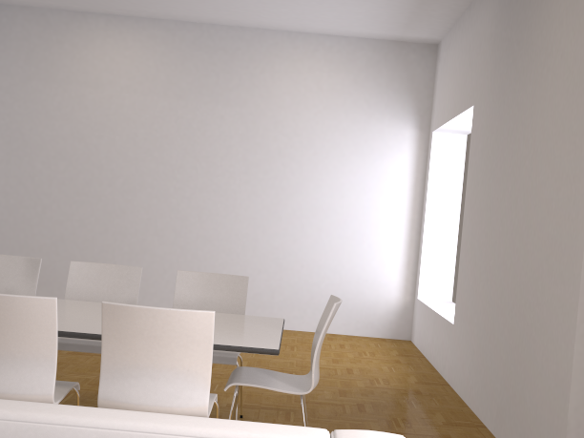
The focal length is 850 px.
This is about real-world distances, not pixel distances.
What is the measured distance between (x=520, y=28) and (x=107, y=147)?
18.2 feet

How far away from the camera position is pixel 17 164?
394 inches

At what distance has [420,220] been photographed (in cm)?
995

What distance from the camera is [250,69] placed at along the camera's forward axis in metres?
9.96

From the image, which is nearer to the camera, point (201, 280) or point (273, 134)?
point (201, 280)

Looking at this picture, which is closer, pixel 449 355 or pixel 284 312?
pixel 449 355

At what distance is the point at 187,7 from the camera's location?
925cm

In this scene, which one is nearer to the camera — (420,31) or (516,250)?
(516,250)

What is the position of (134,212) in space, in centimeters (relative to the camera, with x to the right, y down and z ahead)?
(-185, -8, 999)

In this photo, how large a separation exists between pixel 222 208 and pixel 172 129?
110cm

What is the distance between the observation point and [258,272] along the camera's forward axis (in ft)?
32.7

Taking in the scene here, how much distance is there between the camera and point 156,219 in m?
9.98

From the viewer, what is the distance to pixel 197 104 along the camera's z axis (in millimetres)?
9966

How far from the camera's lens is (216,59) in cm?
997

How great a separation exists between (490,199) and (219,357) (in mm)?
2536

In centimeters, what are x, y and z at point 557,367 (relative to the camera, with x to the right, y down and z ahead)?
(140, 79, 441)

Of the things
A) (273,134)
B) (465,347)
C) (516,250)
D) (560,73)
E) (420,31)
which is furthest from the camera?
(273,134)

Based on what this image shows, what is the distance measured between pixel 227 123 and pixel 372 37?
1.97 m

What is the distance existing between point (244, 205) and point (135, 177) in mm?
1313

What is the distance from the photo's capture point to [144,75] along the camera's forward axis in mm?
9973

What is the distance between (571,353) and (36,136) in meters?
7.43

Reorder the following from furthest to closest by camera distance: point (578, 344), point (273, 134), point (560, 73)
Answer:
point (273, 134), point (560, 73), point (578, 344)

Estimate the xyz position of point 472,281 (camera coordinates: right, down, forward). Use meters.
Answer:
(1.45, 0.50, 6.75)
